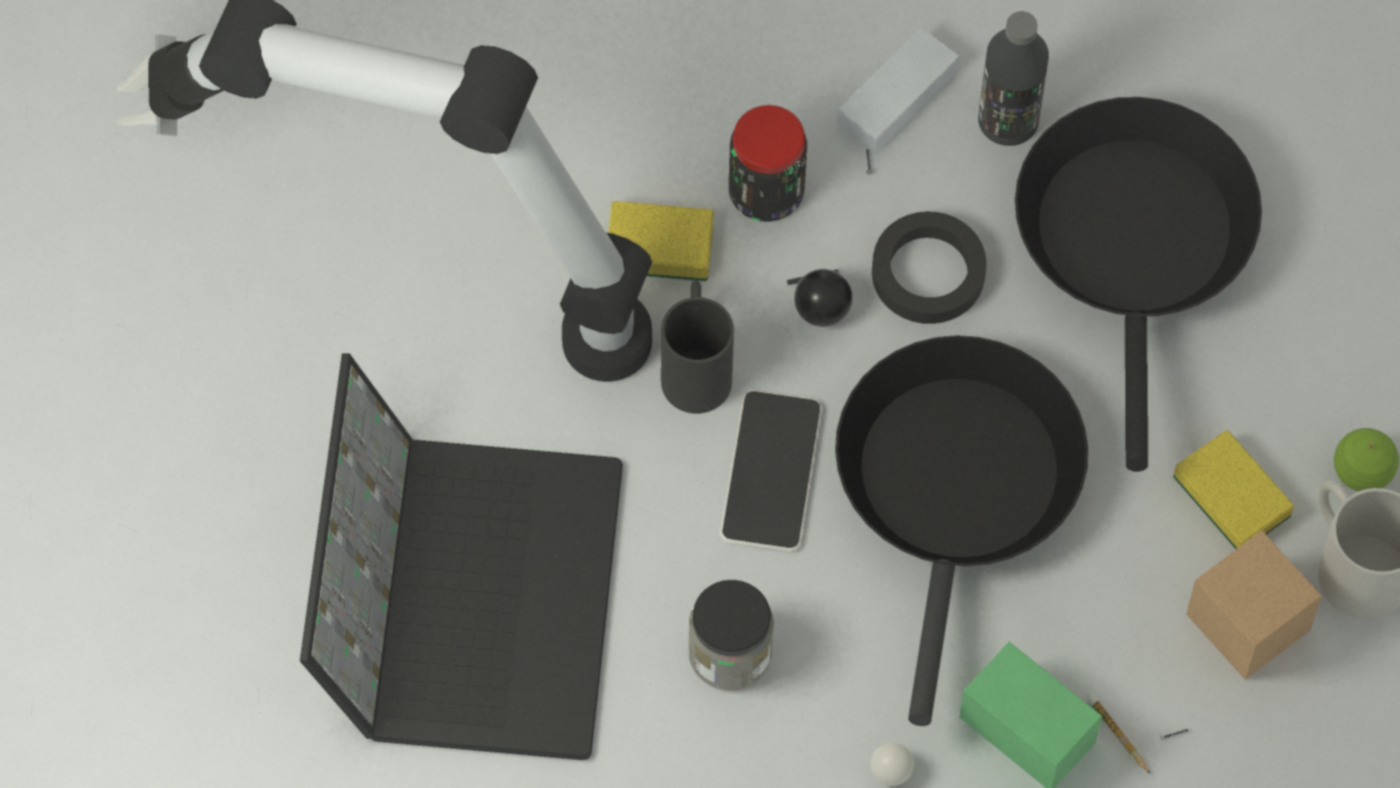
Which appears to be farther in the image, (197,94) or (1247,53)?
(1247,53)

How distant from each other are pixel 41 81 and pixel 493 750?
2.764 feet

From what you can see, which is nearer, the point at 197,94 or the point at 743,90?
the point at 197,94

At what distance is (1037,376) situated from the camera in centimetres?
458.6

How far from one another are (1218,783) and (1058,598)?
0.23 meters

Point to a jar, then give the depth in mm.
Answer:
(767,163), 4589 mm

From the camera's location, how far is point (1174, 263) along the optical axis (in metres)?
4.67

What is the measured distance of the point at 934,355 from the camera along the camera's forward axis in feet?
15.09

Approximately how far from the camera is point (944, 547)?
4.54 meters

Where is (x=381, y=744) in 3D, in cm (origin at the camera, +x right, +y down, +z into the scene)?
(-29.5, 32.5, 445.9)

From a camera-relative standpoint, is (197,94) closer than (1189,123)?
Yes

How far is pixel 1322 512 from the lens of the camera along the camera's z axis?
4533 mm

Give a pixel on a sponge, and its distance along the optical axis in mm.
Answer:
[1232, 489], 4549 mm

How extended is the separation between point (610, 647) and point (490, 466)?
8.41 inches

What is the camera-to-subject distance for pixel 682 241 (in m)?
4.65

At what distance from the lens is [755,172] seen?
460.4cm

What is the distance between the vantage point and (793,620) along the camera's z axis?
14.813 feet

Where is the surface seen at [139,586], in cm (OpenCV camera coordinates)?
(-52.7, 18.1, 452.3)

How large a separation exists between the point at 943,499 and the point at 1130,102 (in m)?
0.45
